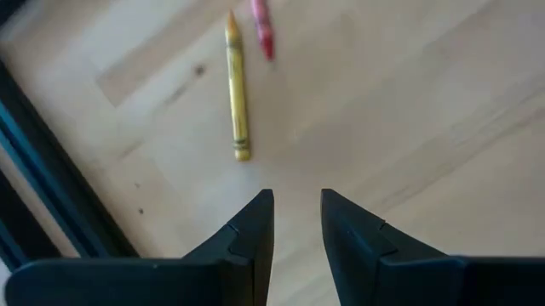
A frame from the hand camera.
Question: Is the gripper currently left of the red crayon at pixel (267, 33)? Write 1 for yes and 0 for no.
Answer: 0

Question: Would you say the yellow crayon at pixel (241, 144) is to the right of my fingertips? Write 1 for yes and 0 for no.
Answer: 0

Question: Up or down: which image direction moves the gripper away from the red crayon at pixel (267, 33)?
Answer: down

